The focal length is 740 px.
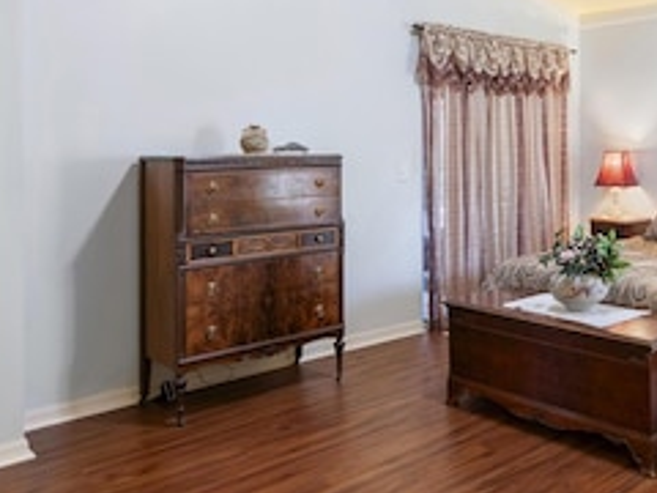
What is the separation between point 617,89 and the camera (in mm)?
5799

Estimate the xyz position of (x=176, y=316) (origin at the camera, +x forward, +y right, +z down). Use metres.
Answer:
(3.88, -0.67, 0.31)

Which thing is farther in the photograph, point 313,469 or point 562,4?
point 562,4

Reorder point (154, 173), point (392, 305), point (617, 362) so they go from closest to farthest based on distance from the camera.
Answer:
point (617, 362)
point (154, 173)
point (392, 305)

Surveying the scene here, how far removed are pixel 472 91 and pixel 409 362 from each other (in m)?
2.05

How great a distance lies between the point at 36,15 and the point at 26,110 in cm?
45

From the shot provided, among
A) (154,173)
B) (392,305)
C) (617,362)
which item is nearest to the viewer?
(617,362)

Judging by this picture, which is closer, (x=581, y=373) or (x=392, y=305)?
(x=581, y=373)

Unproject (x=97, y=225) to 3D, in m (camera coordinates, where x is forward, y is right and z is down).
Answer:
(4.09, -1.10, -0.13)

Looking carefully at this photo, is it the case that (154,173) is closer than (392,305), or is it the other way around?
(154,173)

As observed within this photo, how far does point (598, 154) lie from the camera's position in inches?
239

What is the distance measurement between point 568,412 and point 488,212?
8.05ft

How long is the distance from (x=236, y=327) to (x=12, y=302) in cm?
99

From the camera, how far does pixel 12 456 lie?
362 cm

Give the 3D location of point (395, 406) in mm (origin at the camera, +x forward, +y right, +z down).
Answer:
(3931, 385, 805)

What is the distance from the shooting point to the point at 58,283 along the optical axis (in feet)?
13.2

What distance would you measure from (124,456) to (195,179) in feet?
4.13

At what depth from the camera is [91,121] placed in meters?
3.99

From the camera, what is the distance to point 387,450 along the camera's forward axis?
11.2 feet

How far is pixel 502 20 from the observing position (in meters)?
5.52

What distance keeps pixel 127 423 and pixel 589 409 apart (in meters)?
2.23

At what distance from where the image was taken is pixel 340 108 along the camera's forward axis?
15.6 ft

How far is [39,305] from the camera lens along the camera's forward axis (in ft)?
13.1
